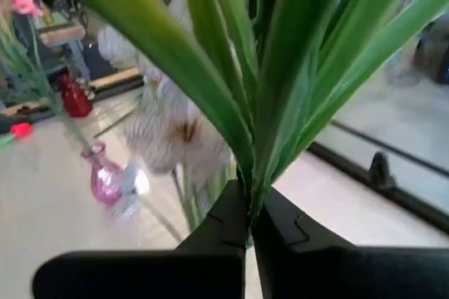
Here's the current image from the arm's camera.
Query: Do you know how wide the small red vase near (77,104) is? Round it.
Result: ~6 centimetres
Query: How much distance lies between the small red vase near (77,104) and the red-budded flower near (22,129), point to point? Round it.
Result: ~15 centimetres
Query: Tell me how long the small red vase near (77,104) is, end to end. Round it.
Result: ~12 centimetres
